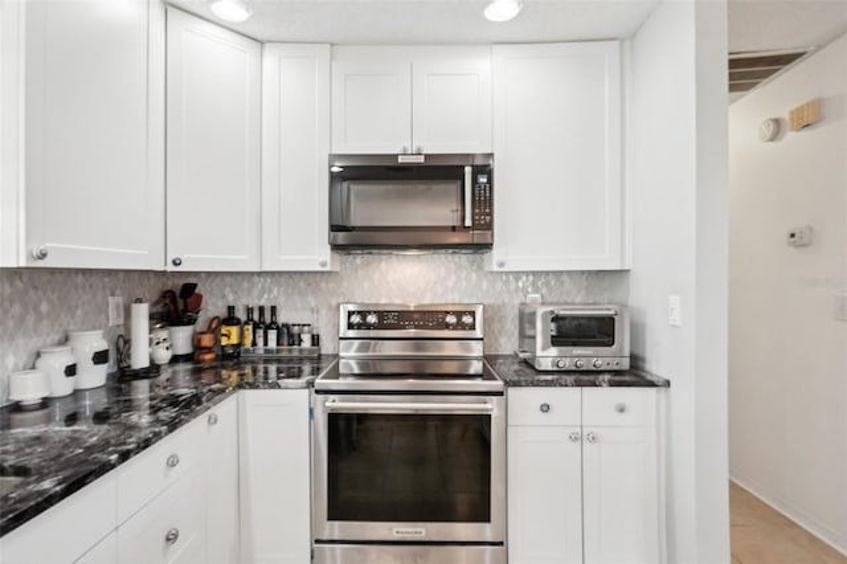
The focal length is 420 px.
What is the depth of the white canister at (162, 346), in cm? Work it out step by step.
Edges: (160, 327), (160, 365)
True size ≈ 17.9 cm
Apparent size = 365 − 327 = 38 px
Depth = focal length × true size ÷ apparent size = 420 × 17.9 ÷ 38 = 197.8 cm
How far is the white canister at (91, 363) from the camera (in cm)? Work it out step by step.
Edges: (87, 330), (87, 389)
True size ≈ 22.0 cm
Apparent size = 389 − 330 = 59 px
Depth = focal length × true size ÷ apparent size = 420 × 22.0 ÷ 59 = 156.6 cm
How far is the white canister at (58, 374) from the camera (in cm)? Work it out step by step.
Edges: (55, 345), (55, 397)
True size ≈ 17.8 cm
Apparent size = 397 − 345 = 52 px
Depth = focal length × true size ÷ apparent size = 420 × 17.8 ÷ 52 = 143.8 cm
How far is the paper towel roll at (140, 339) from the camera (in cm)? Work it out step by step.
Edges: (139, 300), (139, 369)
True size ≈ 29.6 cm
Apparent size = 369 − 300 = 69 px
Depth = focal length × true size ÷ apparent size = 420 × 29.6 ÷ 69 = 180.2 cm
